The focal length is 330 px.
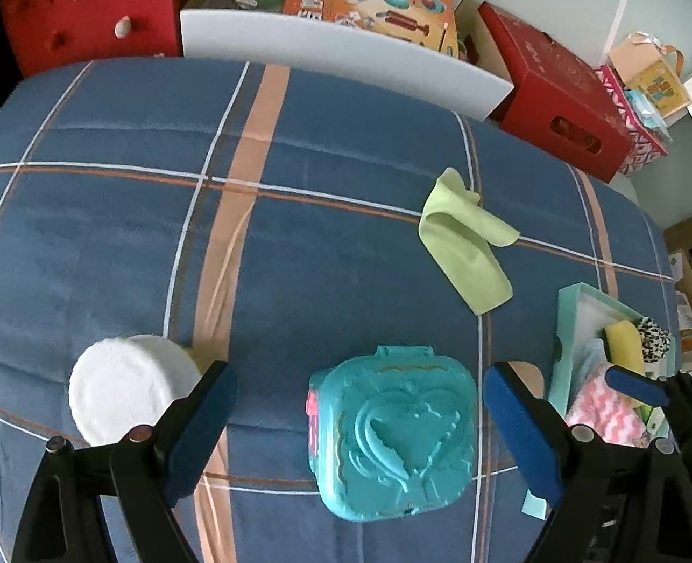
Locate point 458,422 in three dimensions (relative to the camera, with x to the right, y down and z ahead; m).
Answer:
(0.054, 0.068, 0.143)

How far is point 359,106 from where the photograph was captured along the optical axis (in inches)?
11.45

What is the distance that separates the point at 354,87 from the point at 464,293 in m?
0.231

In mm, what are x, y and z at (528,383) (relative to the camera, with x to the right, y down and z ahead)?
(152, 86, 237)

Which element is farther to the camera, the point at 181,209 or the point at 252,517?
the point at 181,209

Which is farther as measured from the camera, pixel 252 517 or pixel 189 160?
pixel 189 160

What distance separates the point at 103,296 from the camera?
0.186m

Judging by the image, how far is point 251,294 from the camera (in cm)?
21.6

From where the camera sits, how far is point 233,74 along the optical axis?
0.265 metres

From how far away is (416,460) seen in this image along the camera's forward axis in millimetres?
133

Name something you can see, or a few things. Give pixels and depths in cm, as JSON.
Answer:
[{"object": "red box", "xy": [559, 88], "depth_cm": 36.3}, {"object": "teal plastic case", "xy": [395, 436], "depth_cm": 13.4}, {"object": "mint tray", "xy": [562, 336], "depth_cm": 26.2}, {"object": "light green cloth", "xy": [465, 239], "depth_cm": 25.8}, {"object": "yellow sponge", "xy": [624, 339], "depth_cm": 25.5}, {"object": "white bin", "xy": [344, 50], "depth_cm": 29.7}]

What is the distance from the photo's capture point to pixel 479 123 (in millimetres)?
338

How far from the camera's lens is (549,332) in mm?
275

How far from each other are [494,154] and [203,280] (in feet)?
1.040

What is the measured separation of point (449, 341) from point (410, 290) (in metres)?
0.051

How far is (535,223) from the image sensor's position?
1.015 feet

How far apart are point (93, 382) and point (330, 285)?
0.544 feet

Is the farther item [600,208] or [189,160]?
[600,208]
